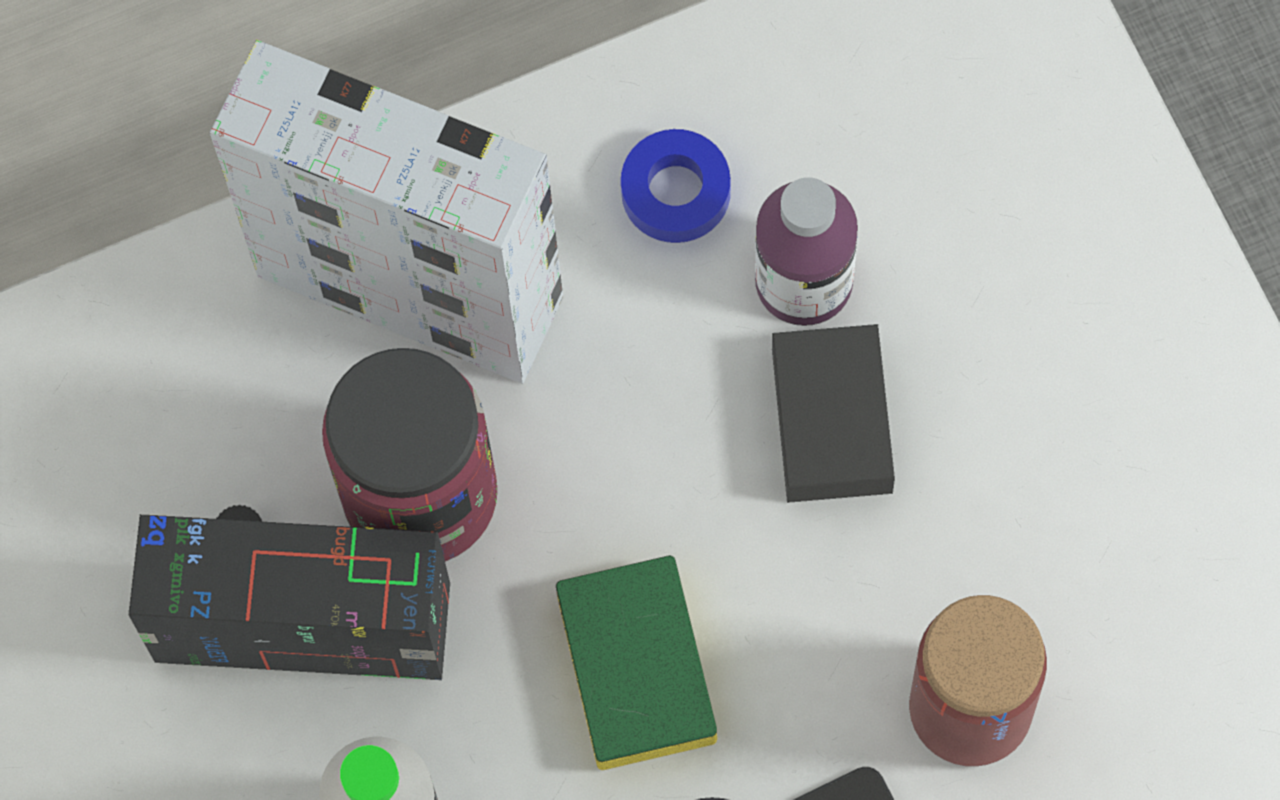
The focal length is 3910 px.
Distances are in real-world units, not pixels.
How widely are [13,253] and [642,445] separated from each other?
541mm

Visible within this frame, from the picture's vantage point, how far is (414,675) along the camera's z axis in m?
2.19

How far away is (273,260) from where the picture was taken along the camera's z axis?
2.23 m

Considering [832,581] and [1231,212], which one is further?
[1231,212]

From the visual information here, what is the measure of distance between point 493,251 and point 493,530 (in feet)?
0.76

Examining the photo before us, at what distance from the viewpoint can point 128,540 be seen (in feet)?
7.30

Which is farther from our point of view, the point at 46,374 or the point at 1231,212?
the point at 1231,212

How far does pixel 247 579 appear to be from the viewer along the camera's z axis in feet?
6.91

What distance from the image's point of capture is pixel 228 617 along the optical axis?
6.891ft

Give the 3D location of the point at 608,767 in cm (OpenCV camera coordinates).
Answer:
(-1.7, 20.4, 217.0)

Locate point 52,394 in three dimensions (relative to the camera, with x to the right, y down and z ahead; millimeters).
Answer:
(-338, -3, 2252)

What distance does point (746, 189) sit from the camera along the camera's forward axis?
2283 mm

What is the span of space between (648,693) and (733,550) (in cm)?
10.5

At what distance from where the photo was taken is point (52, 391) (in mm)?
2253

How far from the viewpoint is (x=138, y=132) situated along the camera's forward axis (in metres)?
2.48

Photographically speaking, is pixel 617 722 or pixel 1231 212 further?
pixel 1231 212

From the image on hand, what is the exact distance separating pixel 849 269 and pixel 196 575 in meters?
0.41
